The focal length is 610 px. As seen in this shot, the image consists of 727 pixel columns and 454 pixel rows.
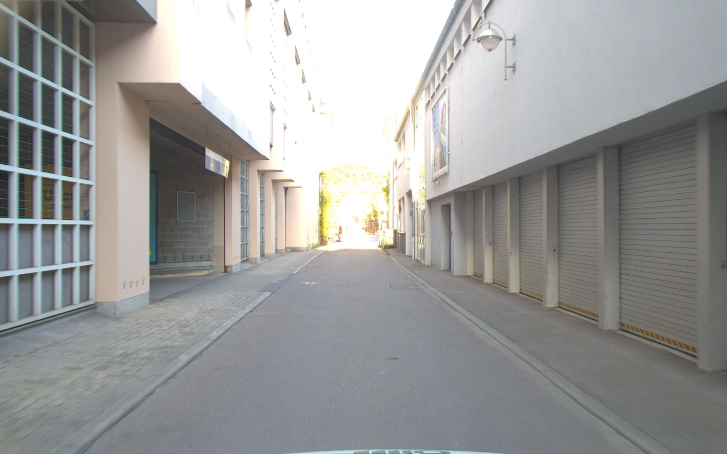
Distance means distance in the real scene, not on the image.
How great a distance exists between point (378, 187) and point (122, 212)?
44860mm

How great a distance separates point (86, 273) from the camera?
9558mm

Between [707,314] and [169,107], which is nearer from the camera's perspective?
[707,314]

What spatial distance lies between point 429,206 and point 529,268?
11.6 m

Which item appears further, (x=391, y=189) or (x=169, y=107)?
(x=391, y=189)

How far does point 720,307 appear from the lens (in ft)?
21.0

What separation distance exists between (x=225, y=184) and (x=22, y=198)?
39.0ft

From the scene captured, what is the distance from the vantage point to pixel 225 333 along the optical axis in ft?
29.0

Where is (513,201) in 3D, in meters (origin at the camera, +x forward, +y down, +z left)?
(14.46, -0.50, -3.40)

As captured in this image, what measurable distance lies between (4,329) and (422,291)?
9.97 m

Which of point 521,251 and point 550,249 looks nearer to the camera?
point 550,249

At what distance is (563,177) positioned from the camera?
11.7 m

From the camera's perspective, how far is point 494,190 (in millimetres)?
17103

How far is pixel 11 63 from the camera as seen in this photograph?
290 inches

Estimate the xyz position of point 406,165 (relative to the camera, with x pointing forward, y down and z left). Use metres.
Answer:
(34.42, -3.13, -2.11)

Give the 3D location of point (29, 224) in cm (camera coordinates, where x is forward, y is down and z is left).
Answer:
(773, 1, 430)

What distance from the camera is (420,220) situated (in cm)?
2776

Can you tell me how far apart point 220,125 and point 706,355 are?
10.7 meters

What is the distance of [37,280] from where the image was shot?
26.5ft

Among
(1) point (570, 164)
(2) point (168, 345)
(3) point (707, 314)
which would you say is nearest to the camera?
(3) point (707, 314)

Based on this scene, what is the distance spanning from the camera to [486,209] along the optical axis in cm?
1710

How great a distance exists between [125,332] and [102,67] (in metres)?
4.16

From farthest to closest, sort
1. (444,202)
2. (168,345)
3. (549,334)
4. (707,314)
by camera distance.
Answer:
(444,202) → (549,334) → (168,345) → (707,314)
